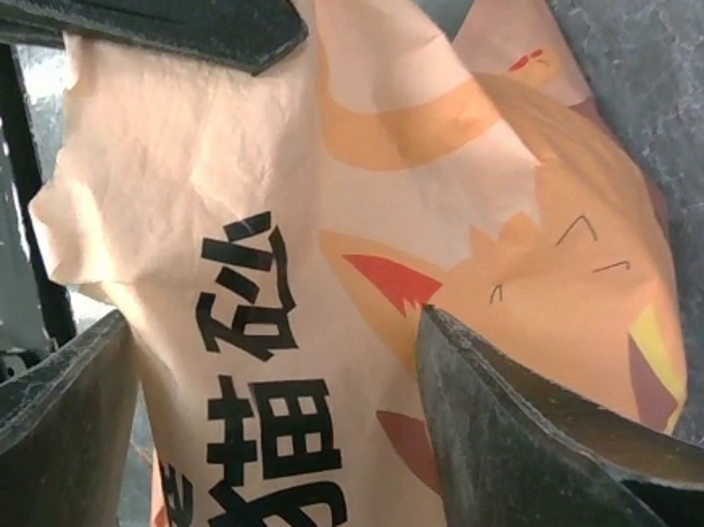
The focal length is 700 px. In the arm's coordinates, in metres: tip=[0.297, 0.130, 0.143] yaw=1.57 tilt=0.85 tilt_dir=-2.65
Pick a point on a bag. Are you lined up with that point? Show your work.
Bag: at (358, 186)
Where the gripper would land if it went straight down: (277, 325)
Gap right in the image ≈ 0.016 m
Gap up in the image ≈ 0.030 m
Image right, in the arm's axes = (cos(yaw), sin(yaw)) = (cos(1.57), sin(1.57)) = (0.001, 1.000)
Image up, in the arm's axes = (-sin(yaw), cos(yaw)) = (-1.000, 0.001)
Move = gap right × image right + gap up × image up = 0.016 × (0.001, 1.000) + 0.030 × (-1.000, 0.001) = (-0.030, 0.016) m
New position = tip + move = (0.297, 0.130) + (-0.030, 0.016) = (0.267, 0.146) m
Length of the move = √((-0.030)² + 0.016²) = 0.034 m
Lined up (within 0.02 m)? 0.034 ≥ 0.02, so no
